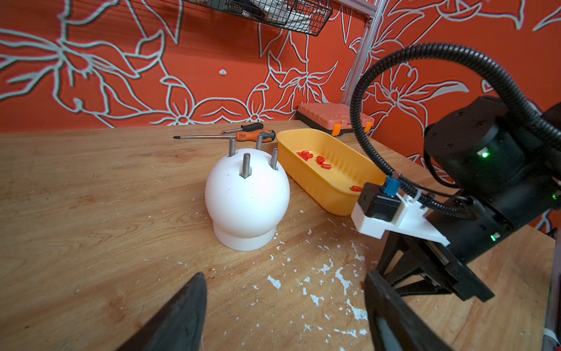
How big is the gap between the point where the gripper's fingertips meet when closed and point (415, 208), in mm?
152

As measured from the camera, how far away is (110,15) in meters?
0.40

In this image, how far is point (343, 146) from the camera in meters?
0.49

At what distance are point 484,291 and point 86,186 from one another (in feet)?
1.74

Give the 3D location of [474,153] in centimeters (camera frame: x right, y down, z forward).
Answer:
(14.9, -1.2, 15.3)

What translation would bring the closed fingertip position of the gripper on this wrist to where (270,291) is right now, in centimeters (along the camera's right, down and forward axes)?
(-1.7, 8.8, 14.3)

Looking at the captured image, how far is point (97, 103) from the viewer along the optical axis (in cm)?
45.2

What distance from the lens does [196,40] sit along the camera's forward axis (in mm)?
503

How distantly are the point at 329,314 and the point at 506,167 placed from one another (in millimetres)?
216

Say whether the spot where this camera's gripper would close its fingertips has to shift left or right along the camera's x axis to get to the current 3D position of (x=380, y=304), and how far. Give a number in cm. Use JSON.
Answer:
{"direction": "right", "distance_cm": 3.9}

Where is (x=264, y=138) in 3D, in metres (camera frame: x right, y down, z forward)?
(-0.052, -0.080, 0.543)

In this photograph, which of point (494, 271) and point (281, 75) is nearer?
point (494, 271)

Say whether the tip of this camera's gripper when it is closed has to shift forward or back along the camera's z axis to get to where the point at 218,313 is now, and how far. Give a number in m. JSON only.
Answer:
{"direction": "forward", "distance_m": 0.115}

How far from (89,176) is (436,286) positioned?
0.52 m

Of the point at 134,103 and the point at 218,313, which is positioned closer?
the point at 218,313

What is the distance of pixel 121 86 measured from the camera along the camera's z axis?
46.1 cm

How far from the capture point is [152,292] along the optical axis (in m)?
0.21

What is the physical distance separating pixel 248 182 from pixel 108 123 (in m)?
0.47

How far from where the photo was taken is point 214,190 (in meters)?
0.24

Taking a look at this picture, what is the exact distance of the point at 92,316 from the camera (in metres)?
0.19

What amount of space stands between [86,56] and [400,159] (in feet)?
2.80

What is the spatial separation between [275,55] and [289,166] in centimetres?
40.5

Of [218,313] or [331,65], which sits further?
[331,65]

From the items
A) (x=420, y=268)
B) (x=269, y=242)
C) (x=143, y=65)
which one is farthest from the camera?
(x=143, y=65)

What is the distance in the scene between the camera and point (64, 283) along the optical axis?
0.20 m

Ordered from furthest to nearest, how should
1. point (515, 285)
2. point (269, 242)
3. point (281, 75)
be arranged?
point (281, 75) > point (515, 285) > point (269, 242)

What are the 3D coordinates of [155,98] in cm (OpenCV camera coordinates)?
(-33.5, -17.3, 51.0)
